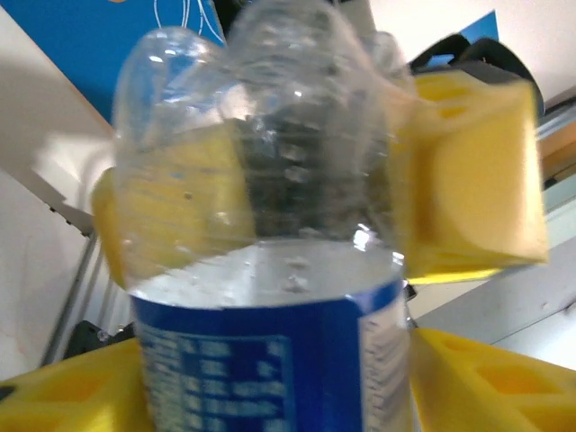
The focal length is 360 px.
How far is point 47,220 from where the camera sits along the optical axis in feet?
1.62

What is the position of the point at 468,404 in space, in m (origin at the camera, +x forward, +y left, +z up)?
(0.062, -0.032, -0.033)

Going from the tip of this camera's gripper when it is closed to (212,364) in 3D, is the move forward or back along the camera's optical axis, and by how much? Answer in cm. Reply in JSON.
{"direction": "back", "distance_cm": 4.4}

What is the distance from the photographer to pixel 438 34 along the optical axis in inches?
22.57

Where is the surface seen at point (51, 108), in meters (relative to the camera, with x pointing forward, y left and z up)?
(0.503, 0.340, 0.154)

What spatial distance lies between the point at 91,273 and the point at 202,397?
1.791ft

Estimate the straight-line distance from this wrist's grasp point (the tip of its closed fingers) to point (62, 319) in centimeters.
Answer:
44.7

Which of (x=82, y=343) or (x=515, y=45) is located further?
(x=515, y=45)

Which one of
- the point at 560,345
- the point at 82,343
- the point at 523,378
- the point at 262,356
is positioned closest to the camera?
the point at 262,356

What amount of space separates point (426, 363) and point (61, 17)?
56.8 centimetres

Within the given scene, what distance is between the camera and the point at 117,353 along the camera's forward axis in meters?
0.08

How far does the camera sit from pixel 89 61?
0.48 m

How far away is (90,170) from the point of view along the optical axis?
22.25 inches

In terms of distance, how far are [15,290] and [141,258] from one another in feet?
1.46

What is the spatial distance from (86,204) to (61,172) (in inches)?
2.58

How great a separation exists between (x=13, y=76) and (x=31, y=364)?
0.37m

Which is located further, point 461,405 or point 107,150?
point 107,150

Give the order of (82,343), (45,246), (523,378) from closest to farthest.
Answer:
1. (523,378)
2. (82,343)
3. (45,246)

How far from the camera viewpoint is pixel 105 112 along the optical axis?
52.2 centimetres

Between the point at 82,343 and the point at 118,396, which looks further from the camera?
the point at 82,343

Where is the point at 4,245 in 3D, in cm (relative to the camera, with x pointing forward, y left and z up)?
(40.9, 33.2, -3.5)

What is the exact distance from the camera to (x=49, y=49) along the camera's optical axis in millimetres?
465

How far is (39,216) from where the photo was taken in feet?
1.59

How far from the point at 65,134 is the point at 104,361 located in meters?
0.56

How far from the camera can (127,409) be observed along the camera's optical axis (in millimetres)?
63

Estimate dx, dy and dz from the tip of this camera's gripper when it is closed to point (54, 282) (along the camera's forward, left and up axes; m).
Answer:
(0.354, 0.301, -0.050)

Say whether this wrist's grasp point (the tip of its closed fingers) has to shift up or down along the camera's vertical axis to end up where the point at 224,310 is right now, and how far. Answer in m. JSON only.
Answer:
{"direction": "up", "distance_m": 0.022}
